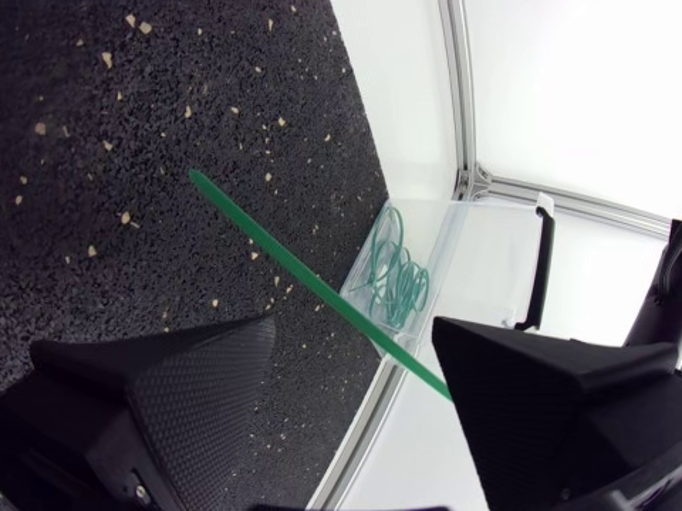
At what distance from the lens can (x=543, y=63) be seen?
43.0 cm

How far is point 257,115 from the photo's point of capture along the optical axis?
0.559 ft

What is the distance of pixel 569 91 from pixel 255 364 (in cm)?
67.2

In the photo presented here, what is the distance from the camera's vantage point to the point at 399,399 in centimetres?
56.1

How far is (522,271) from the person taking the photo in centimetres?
23.8

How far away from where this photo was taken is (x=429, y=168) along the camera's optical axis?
0.517 m

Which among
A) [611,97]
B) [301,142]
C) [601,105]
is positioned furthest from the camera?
[601,105]

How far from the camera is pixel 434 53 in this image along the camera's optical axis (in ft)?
1.382

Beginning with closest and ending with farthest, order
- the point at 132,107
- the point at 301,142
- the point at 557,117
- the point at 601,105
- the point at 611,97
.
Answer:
the point at 132,107
the point at 301,142
the point at 611,97
the point at 601,105
the point at 557,117

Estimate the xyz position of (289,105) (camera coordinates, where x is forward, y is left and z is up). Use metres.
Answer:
(0.189, 0.034, 0.095)

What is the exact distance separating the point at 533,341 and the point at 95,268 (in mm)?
159

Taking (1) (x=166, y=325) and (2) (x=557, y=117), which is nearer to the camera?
(1) (x=166, y=325)

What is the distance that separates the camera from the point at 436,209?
0.317m

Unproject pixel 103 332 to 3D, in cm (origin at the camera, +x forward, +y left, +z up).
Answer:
(11.8, 11.1, -3.7)

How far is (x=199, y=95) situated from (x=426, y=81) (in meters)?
0.393

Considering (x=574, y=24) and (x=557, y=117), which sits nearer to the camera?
(x=574, y=24)

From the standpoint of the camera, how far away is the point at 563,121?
50.3 cm

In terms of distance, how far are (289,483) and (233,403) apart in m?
0.334

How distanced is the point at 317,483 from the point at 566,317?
54.9 centimetres

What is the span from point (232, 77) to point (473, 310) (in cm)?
23.8

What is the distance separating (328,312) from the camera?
0.302 metres

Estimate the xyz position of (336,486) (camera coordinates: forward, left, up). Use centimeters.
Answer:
(46.3, 1.4, -40.8)

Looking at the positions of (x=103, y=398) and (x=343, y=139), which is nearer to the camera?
(x=103, y=398)
